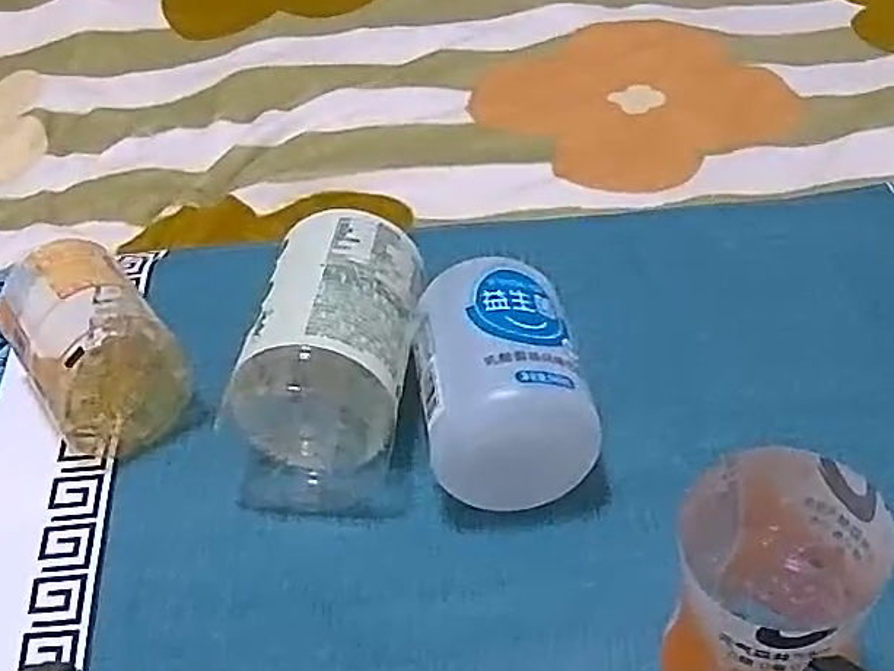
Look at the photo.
Prompt: If this photo were mirrored left-to-right, would the orange cup then appear to the left of the white bottle at (512, 377)?
Response: Yes

Prompt: Would choosing the white bottle at (512, 377) be an error if the request was for whichever of the white bottle at (512, 377) and the orange cup is further right in the image?
Response: Yes

Prompt: Starting a slow downward pan at the top of the picture, which would a viewer see before the other: the white bottle at (512, 377) or the orange cup?
Response: The white bottle

Prompt: Using the usual image convention with the origin at the top-left corner, which has a smaller row index: the white bottle at (512, 377) or the orange cup?
Response: The white bottle

